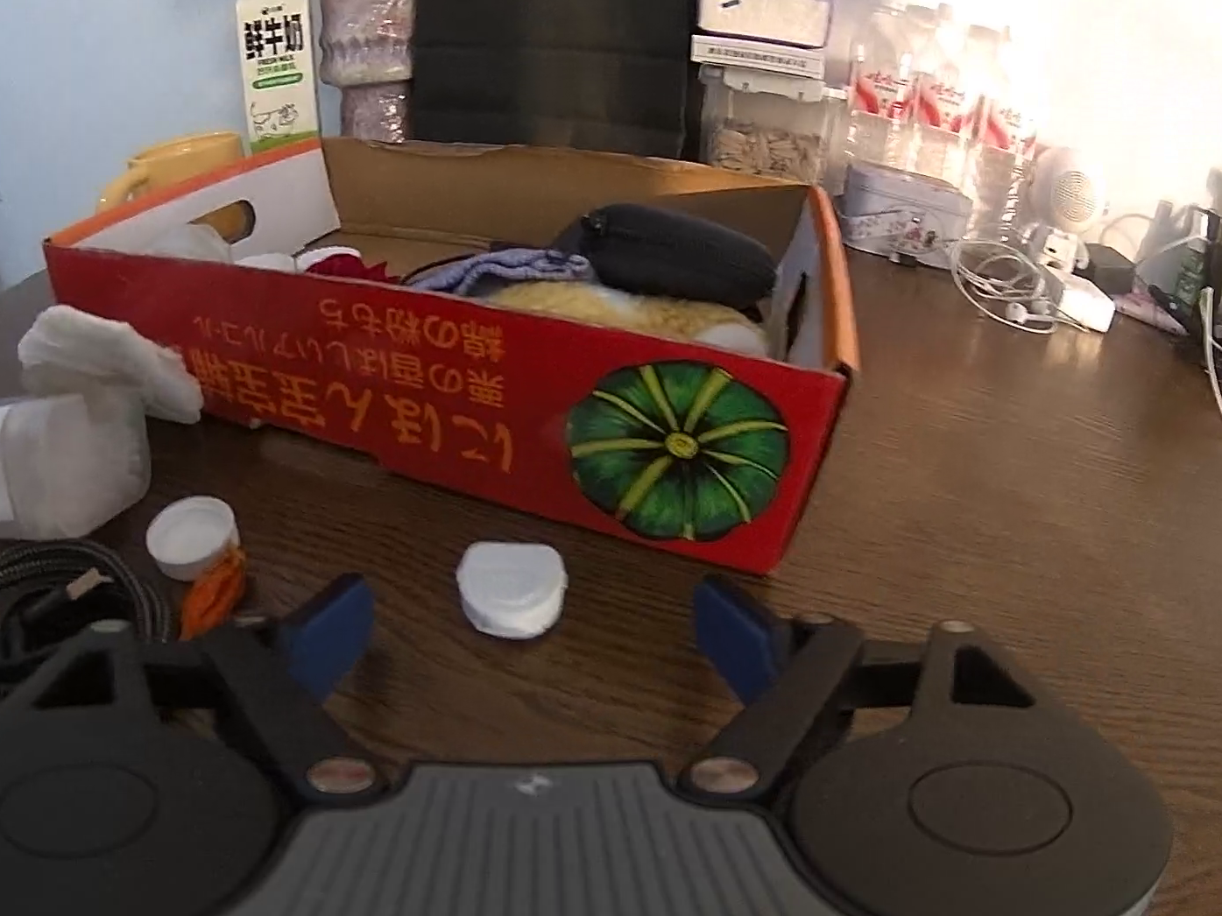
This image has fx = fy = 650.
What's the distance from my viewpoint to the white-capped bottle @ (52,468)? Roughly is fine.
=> around 152 mm
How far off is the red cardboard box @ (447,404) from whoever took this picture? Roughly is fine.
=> around 188 mm
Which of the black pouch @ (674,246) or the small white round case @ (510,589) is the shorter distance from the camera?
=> the small white round case
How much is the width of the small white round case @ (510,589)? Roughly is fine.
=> around 28 mm
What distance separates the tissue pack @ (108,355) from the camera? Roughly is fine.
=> around 173 mm
